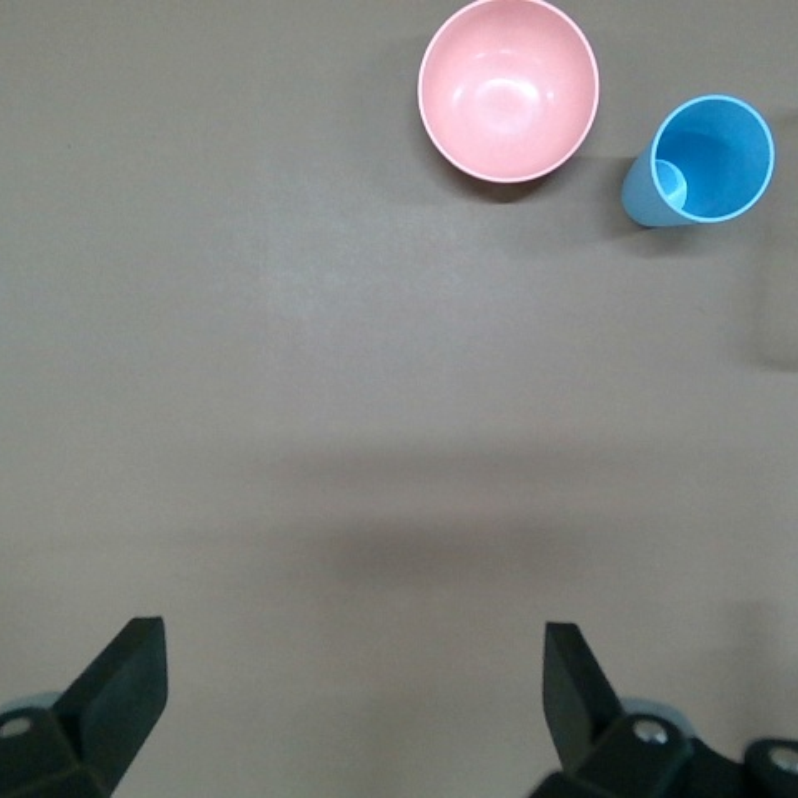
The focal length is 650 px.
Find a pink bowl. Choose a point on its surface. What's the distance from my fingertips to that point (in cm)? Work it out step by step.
Where the fingertips would meet: pixel (360, 635), depth ≈ 16.4 cm
Pink bowl: pixel (507, 82), depth ≈ 51.7 cm
Ahead = object depth − fingertip depth = 51.7 − 16.4 = 35.3 cm
Right of the fingertips ≈ 9.5 cm
Down from the fingertips ≈ -31.8 cm
Distance = √(ahead² + right² + down²) = √(35.3² + 9.5² + (-31.8)²) = 48.5 cm
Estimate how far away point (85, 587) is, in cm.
57.9
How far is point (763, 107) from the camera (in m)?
0.53
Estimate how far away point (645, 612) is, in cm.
57.5
